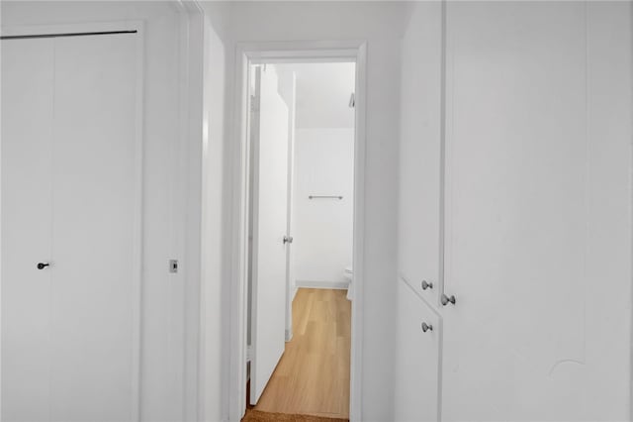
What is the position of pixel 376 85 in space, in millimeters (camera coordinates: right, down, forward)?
(315, -659, 1613)

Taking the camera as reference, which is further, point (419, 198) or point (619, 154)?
point (419, 198)

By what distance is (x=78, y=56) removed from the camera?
139 cm

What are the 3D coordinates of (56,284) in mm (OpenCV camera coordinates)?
(-1187, 337, 1400)

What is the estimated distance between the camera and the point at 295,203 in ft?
14.5

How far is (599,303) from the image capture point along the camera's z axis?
0.41m

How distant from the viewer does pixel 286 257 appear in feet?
8.18

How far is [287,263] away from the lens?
99.1 inches

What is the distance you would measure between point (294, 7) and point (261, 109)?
1.86 ft

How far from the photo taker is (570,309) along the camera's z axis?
1.51 feet

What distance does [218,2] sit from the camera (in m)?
1.48

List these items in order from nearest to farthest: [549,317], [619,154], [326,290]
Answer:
1. [619,154]
2. [549,317]
3. [326,290]

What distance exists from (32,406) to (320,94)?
137 inches

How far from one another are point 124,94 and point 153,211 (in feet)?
1.81

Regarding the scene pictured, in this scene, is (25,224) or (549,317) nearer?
(549,317)

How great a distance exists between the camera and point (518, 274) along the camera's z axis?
22.7 inches

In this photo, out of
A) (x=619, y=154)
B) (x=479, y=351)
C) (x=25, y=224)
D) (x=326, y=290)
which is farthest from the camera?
(x=326, y=290)

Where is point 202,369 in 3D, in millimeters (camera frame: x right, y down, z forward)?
(-505, 697, 1354)

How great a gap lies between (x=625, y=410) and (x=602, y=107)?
0.38 m

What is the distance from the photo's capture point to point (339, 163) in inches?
172

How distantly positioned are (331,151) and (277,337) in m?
2.85

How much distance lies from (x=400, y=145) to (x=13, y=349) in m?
2.02

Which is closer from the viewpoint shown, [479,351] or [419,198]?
[479,351]
